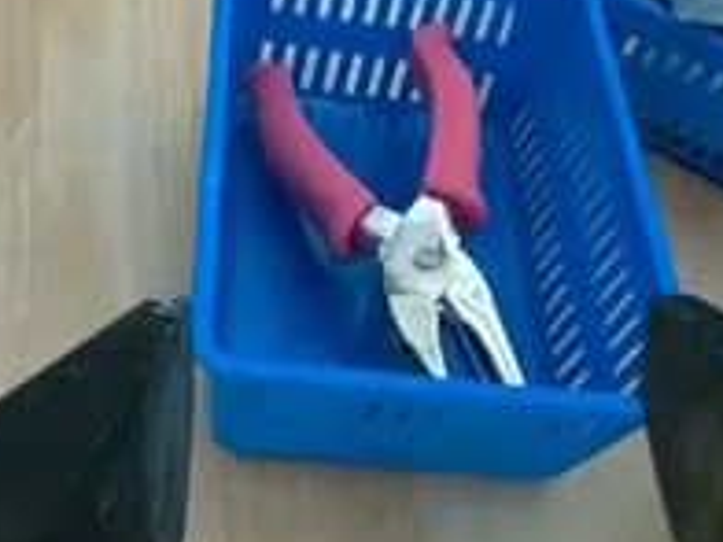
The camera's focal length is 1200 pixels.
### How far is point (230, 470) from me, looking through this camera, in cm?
About 29.4 cm.

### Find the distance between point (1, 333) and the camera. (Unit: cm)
About 30.1 cm.

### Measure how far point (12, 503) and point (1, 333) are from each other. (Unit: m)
About 0.244 m.

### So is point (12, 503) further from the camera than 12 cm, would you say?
No.

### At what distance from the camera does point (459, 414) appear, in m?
About 0.268 m.

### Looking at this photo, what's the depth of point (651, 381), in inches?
About 4.2 in.

